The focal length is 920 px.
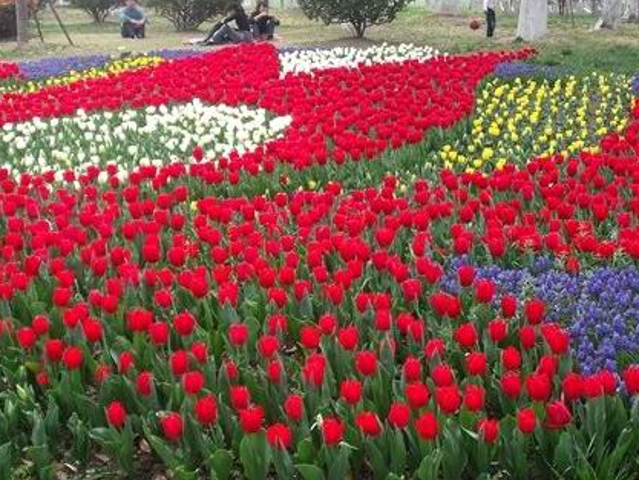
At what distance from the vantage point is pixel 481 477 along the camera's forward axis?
3012 millimetres

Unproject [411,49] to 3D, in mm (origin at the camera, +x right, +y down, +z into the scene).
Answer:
(1637, -3382, 16303)

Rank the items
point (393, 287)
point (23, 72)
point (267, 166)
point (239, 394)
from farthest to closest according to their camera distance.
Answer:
point (23, 72) > point (267, 166) > point (393, 287) > point (239, 394)

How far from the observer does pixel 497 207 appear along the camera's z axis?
5.11 metres

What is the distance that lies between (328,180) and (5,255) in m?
2.63

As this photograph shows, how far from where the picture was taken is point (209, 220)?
542 cm

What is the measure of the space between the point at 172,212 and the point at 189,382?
2786 millimetres

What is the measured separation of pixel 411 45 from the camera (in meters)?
17.4

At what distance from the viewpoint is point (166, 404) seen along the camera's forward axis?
3.57m

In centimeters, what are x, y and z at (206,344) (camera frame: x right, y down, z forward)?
(-47, 43, 387)

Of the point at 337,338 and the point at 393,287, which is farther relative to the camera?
the point at 393,287

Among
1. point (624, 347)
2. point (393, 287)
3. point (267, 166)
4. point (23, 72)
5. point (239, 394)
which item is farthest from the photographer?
point (23, 72)

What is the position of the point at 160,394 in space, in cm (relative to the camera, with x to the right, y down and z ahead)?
(-62, 61, 366)

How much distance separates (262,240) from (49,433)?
1.74 m

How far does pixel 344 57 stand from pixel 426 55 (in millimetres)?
1390

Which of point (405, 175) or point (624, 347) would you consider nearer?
point (624, 347)

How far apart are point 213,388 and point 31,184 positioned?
11.6 ft

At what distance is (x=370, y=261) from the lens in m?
4.57

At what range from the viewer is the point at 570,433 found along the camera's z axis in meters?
3.07

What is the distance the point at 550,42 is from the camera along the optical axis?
692 inches

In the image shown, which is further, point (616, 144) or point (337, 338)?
point (616, 144)

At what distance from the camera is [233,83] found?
36.4ft

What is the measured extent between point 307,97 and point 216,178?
4.00m
